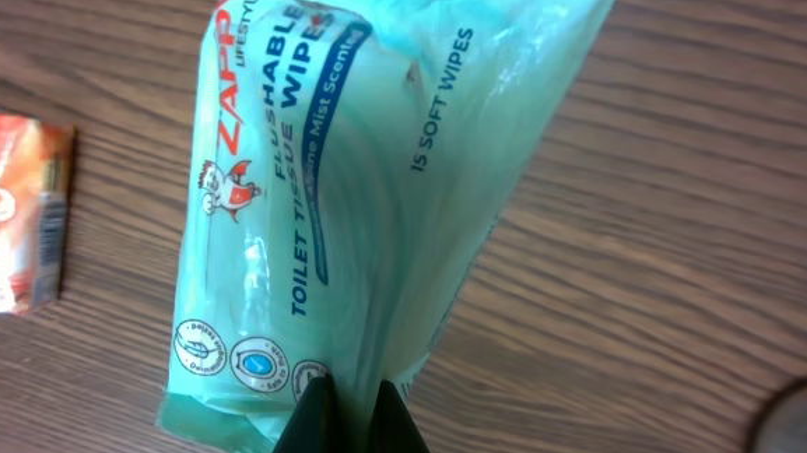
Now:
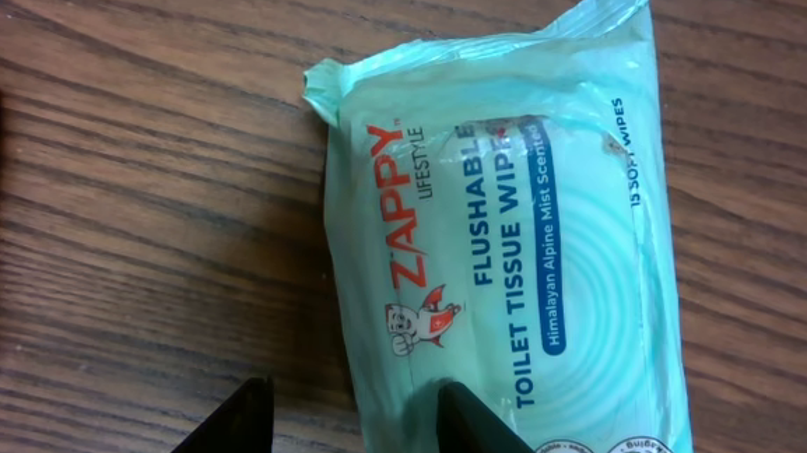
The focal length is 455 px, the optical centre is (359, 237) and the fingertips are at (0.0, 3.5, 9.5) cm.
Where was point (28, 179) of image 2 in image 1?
[90, 181]
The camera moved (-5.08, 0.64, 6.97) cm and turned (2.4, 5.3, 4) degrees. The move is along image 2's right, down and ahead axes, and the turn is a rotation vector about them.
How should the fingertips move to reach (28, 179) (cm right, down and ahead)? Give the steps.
Match in image 1: (90, 181)
Lens distortion: small
Without the rotation = (90, 181) rotated by (-2.4, -5.3, -4) degrees = (28, 219)
Shift in y = 219 - 179 = 40 px
Pixels from centre = 219 - 237 = -18 px
Depth = (focal length * move down - pixels from centre * move ahead) / shift = (455 * 0.64 - (-18) * 6.97) / 40 = (291.2 - (-125.46)) / 40 = 416.66 / 40 = 10.4 cm
Right of the camera = (x - centre x) * depth / focal length = (28 - 359) * 10.4 / 455 = -7.6 cm
Down from the camera = (y - centre y) * depth / focal length = (179 - 237) * 10.4 / 455 = -1.3 cm
From the fingertips = (right, down, depth) - fingertips = (-7.6, -1.3, 10.4) - (0.0, 3.5, 9.5) = (-7.6, -4.8, 0.9) cm
Is that point where the fingertips would close? no
